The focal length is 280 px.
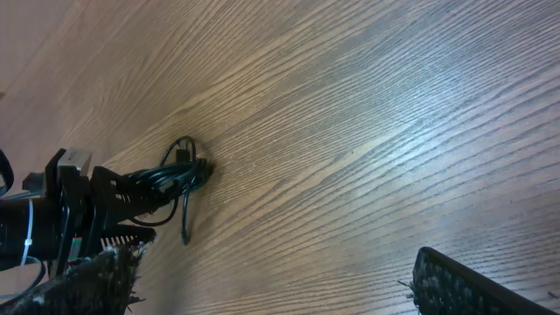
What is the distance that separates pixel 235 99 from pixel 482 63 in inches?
10.53

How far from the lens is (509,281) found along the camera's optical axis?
0.228m

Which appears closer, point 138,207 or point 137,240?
point 138,207

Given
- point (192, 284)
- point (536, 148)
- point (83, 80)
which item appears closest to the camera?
point (536, 148)

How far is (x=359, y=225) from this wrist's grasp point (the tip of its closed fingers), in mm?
216

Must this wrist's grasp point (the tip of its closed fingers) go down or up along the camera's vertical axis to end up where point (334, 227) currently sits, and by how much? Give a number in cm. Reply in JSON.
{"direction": "down", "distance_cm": 4.1}

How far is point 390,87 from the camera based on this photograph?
10.94 inches

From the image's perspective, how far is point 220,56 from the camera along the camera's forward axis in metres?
0.391

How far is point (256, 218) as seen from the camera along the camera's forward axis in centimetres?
35.5

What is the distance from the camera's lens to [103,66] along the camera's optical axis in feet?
1.781

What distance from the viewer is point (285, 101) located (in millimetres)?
337

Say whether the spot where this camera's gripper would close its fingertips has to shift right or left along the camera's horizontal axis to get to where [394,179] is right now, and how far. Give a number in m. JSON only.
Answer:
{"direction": "right", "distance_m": 0.113}

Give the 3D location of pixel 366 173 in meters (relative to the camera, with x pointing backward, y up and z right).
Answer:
(-0.288, -0.018, 0.090)

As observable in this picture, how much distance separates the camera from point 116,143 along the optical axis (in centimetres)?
51.4

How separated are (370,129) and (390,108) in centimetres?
2.8

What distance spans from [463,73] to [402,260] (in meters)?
0.179

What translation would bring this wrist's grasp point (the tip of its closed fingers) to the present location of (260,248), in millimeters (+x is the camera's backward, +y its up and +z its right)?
(-256, -80, -21)

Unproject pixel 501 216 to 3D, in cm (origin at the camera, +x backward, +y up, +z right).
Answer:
(-23.1, -5.0, 18.5)

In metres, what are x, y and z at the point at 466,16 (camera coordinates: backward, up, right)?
(-0.247, 0.123, 0.166)

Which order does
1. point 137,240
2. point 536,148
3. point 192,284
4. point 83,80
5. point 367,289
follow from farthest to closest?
point 83,80 → point 192,284 → point 137,240 → point 367,289 → point 536,148

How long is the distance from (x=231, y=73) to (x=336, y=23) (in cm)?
14.9

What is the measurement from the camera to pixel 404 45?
0.272m

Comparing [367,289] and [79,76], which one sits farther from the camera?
[79,76]

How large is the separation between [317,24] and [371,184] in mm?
186

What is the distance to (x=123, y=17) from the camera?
0.512m

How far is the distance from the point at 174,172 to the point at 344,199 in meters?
0.200
